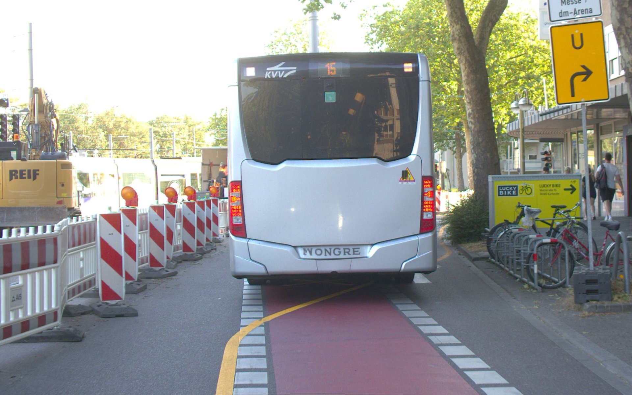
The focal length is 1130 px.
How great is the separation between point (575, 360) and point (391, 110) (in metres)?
4.41

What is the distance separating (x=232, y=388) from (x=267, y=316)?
4.42m

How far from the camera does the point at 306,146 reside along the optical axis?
1307cm

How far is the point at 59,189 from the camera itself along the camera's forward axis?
31.8m

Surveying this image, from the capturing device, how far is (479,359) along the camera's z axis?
381 inches

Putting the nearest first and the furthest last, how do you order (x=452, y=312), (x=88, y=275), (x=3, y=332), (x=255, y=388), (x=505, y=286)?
1. (x=255, y=388)
2. (x=3, y=332)
3. (x=452, y=312)
4. (x=88, y=275)
5. (x=505, y=286)

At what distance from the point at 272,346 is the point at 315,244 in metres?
2.80

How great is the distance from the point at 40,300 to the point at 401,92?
197 inches

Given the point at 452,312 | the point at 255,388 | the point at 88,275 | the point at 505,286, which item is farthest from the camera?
the point at 505,286

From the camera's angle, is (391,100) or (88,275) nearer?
(391,100)

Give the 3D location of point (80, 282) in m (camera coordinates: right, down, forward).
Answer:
(-2.76, 1.05, 13.37)

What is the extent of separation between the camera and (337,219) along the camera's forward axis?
13.1 meters

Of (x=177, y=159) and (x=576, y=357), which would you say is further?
(x=177, y=159)

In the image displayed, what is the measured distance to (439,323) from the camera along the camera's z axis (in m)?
12.1

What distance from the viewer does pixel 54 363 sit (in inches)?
379

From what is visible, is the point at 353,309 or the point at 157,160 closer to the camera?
the point at 353,309

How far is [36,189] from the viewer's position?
31.6m

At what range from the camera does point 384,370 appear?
9.06m

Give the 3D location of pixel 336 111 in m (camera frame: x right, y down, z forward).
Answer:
(0.27, -0.94, 13.06)

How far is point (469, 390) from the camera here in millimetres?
8219

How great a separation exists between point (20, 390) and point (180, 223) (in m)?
12.2

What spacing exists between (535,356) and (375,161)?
3.92m

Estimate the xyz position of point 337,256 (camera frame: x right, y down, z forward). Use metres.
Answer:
(0.28, 0.72, 13.06)
